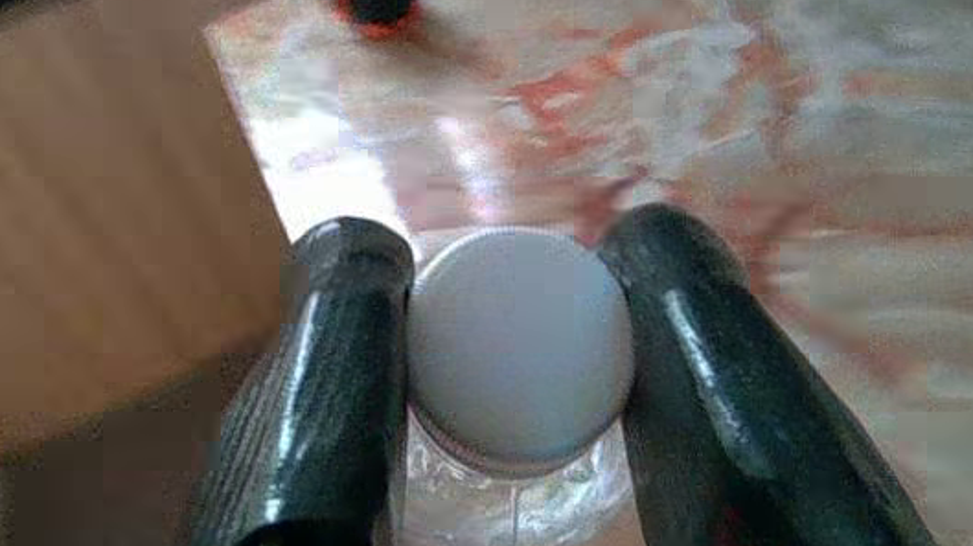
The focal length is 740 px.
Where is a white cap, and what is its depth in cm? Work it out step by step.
Position in the image: (519, 329)
Endpoints: (521, 228), (521, 473)
Size in the image = 473 - 228 = 245 px
Real size: about 2.8 cm
Distance from the camera = focal length * real size / size in the image = 740 * 2.8 / 245 = 8.5 cm
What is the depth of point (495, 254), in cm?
8.9
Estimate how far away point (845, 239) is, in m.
0.33
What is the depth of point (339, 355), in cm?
6.8
